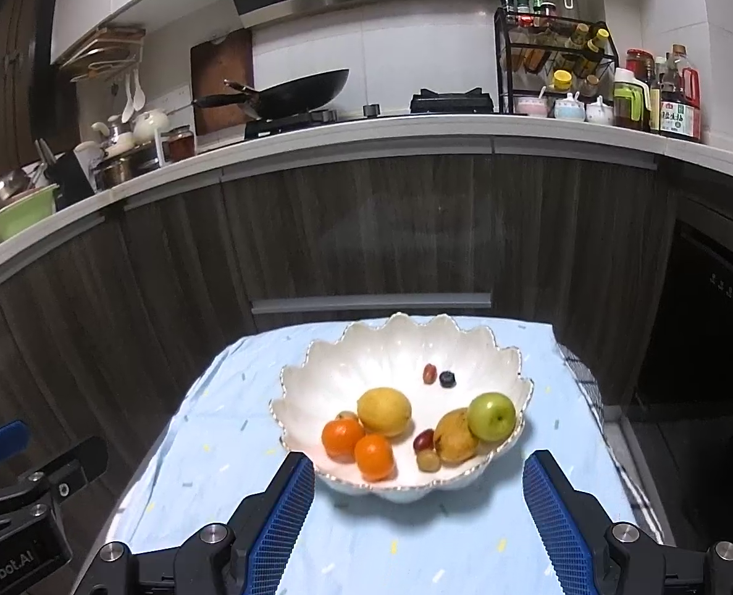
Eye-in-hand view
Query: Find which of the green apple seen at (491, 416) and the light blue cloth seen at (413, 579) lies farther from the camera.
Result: green apple
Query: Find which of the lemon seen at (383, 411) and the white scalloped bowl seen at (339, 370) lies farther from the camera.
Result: white scalloped bowl
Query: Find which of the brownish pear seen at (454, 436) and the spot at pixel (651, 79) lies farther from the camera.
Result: spot at pixel (651, 79)
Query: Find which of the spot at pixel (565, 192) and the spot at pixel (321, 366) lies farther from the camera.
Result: spot at pixel (565, 192)
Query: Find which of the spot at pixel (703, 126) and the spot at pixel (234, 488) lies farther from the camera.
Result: spot at pixel (703, 126)
